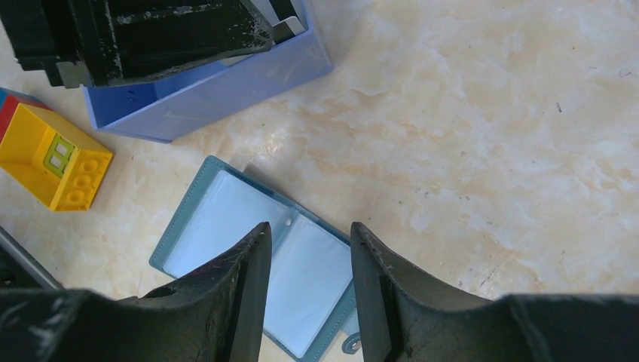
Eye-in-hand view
Query: Camera-wise, the surface at 276,288 or the surface at 64,271, which is closer?
Result: the surface at 276,288
Query: Distance of the surface at 579,127 from the lens?
Result: 216 mm
Query: Looking at this photo, what's the depth of the surface at 325,239?
Result: 248 mm
Query: Need depth of the surface at 148,60 from the camera.
Result: 132 mm
Query: Please compute the straight-line distance between the surface at 304,140 and the surface at 148,60.
Result: 146 mm
Query: From the camera, how far is the surface at 123,37?
Result: 125 mm
